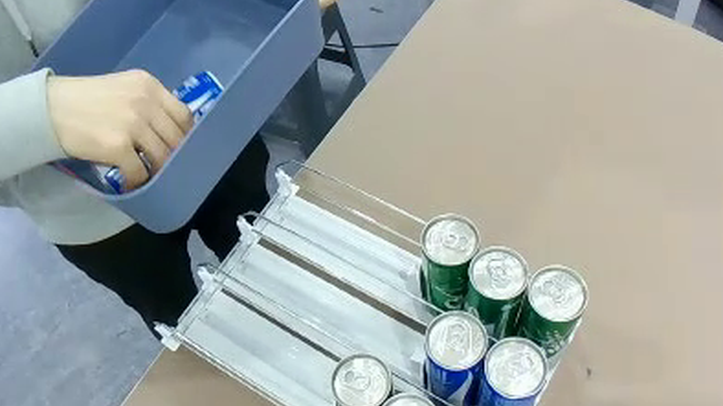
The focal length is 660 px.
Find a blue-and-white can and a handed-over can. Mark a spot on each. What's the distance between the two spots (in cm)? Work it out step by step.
Blue-and-white can: pixel (454, 338), depth: about 52.9 cm
Handed-over can: pixel (556, 293), depth: about 53.0 cm
Difference across the image: about 9.8 cm
Depth difference = 53.0 - 52.9 = 0.1 cm
Distance = sqrt(difference across the image^2 + depth difference^2) = sqrt(9.8^2 + 0.1^2) = 9.8 cm
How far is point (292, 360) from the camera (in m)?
0.69
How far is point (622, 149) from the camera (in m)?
0.74
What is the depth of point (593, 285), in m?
0.67
